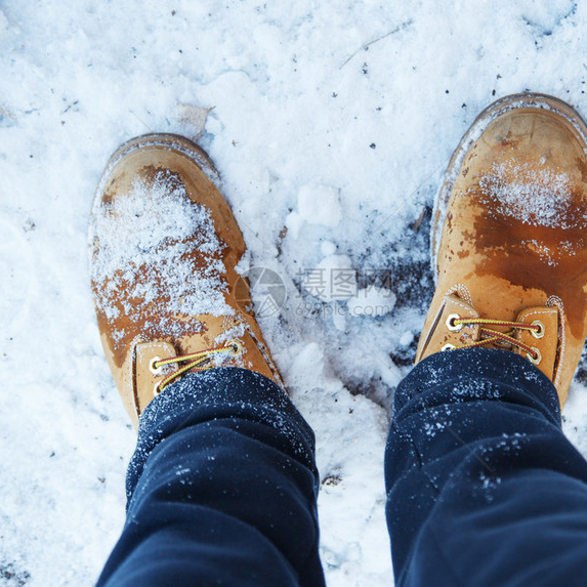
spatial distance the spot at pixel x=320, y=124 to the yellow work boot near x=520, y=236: 156 millimetres
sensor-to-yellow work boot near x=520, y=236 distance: 397 millimetres
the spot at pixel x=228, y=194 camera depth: 431 millimetres
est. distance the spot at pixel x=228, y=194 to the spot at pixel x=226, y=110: 58 millimetres
